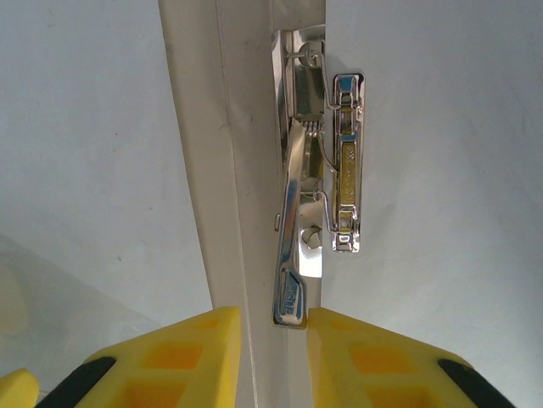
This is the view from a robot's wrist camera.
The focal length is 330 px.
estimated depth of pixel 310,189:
14 cm
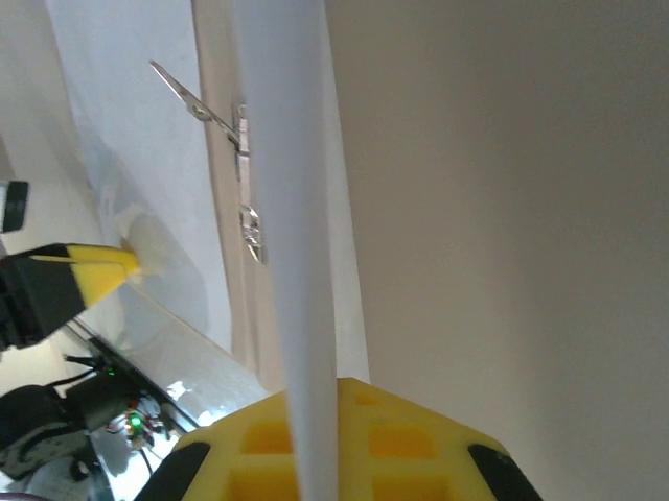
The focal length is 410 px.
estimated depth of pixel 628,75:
12 cm
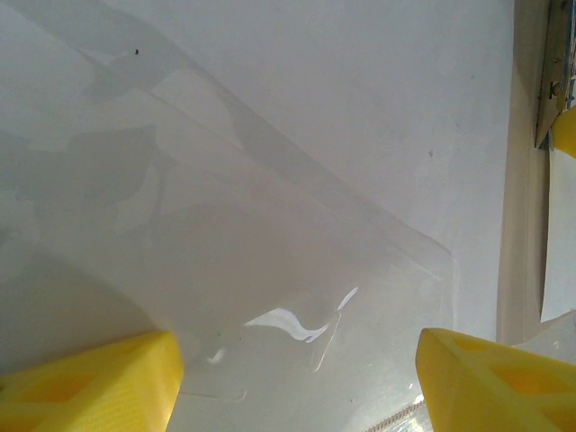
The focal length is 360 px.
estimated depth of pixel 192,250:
9 cm
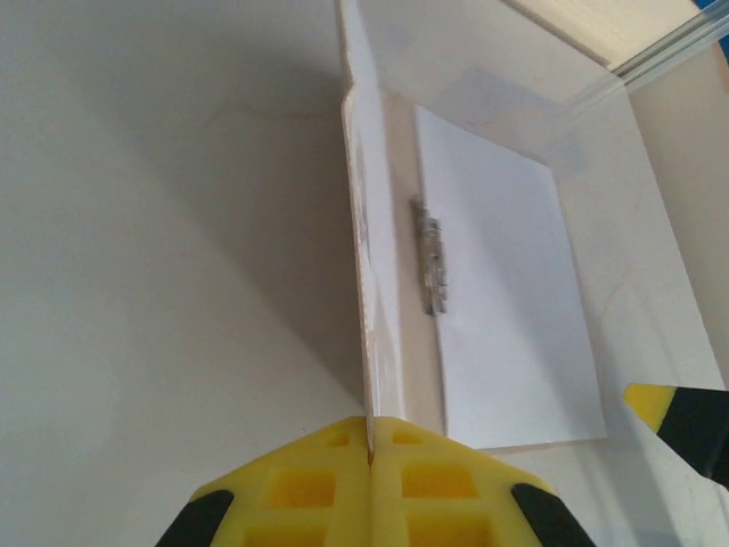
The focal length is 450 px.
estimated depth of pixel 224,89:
30 cm
